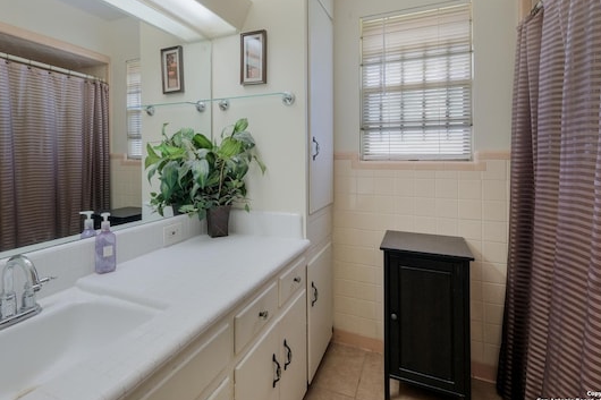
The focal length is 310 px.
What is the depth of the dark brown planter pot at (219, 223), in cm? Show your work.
Edges: (218, 205), (218, 237)
Real size ≈ 17.5 cm
Size in the image = 237 − 205 = 32 px
Depth = focal length × real size / size in the image = 310 × 17.5 / 32 = 169.5 cm
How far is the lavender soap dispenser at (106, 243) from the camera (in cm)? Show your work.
Edges: (105, 212), (105, 273)
Real size ≈ 23.8 cm
Size in the image = 273 − 212 = 61 px
Depth = focal length × real size / size in the image = 310 × 23.8 / 61 = 121.0 cm
